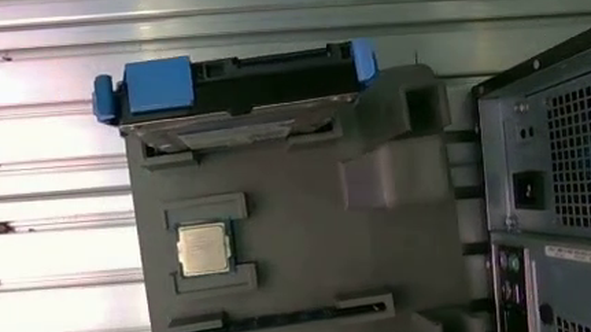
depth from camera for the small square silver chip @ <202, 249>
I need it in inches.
14.0 in.
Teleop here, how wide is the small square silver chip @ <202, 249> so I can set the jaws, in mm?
35 mm.
